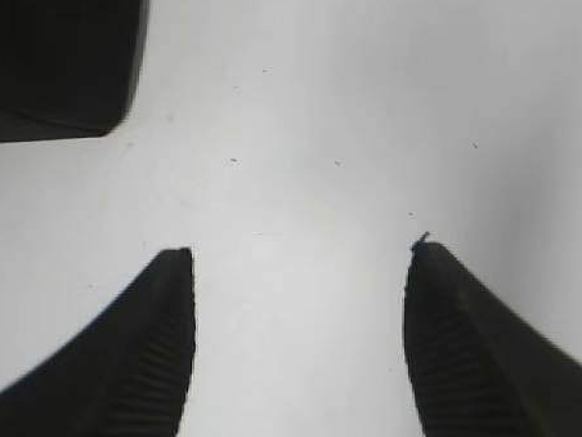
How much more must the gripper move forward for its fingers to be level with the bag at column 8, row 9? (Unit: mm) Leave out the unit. 141
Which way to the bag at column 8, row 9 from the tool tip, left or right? left
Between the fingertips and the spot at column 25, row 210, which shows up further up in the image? the spot at column 25, row 210
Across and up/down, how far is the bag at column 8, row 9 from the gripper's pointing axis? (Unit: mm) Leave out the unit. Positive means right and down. (-105, -29)
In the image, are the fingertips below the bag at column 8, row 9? yes
